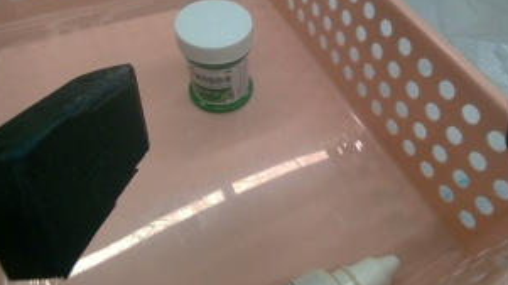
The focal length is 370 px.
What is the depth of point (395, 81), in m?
0.190
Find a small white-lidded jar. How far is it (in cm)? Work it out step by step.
Pixel: (213, 22)
Edge pixels: (184, 55), (247, 55)
Size in pixels = 247 - 184 = 63 px
True size ≈ 3.2 cm
Depth = focal length * true size / size in pixels = 370 * 3.2 / 63 = 18.8 cm
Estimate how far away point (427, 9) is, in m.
0.315
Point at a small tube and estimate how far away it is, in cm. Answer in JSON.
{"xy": [360, 282], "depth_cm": 14.7}
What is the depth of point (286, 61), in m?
0.255
